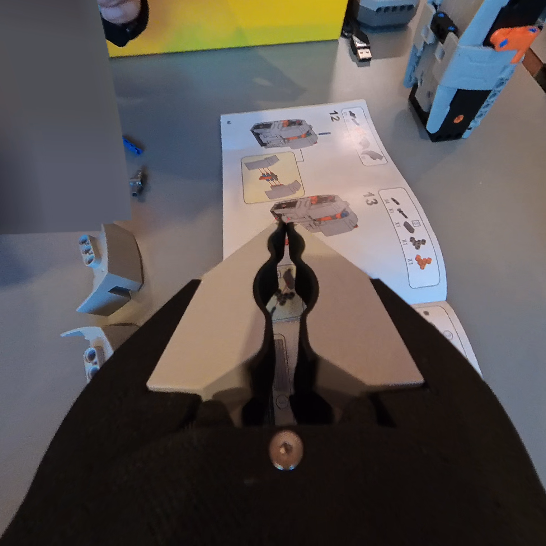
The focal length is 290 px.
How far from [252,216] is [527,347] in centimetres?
17.2

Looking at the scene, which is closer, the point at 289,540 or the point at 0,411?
the point at 289,540

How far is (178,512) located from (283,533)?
0.016m

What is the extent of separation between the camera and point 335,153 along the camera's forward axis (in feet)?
0.687

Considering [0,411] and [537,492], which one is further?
[0,411]

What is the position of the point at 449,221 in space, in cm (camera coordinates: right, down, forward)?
(12.0, -3.6, 18.6)

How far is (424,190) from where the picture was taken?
0.196 m

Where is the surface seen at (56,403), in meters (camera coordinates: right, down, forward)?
(-0.108, 0.064, 0.159)

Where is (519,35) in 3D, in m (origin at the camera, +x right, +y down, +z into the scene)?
(0.135, -0.130, 0.138)

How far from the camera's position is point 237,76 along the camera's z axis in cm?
25.7

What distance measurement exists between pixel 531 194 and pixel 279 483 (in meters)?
0.248

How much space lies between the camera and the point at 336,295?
0.089 m

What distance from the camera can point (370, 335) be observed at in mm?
76

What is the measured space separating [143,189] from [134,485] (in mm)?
198

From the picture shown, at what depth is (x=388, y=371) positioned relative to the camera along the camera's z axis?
0.223 feet

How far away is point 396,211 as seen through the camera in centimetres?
17.3

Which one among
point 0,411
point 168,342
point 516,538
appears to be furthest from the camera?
point 0,411

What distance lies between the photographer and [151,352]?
0.076 meters

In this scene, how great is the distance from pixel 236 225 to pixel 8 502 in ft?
0.538

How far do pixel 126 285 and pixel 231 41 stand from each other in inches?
10.10

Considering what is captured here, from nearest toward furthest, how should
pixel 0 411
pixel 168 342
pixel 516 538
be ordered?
1. pixel 516 538
2. pixel 168 342
3. pixel 0 411

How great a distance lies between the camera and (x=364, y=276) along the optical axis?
3.76 inches
